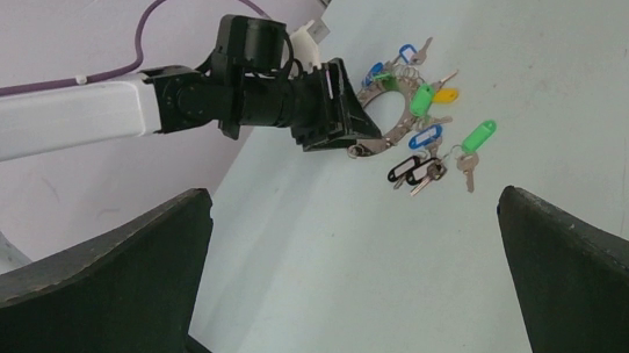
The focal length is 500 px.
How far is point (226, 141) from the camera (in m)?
0.979
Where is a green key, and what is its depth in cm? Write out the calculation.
Location: (484, 131)
Edge pixels: (463, 151), (494, 121)
Apparent size = sqrt((494 - 463)**2 + (151 - 121)**2) = 43 px
Actual size ~ 4.9 cm
Distance = focal length * actual size / apparent size = 500 * 4.9 / 43 = 57.0 cm
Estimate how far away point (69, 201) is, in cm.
80.1
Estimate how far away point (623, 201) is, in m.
0.433
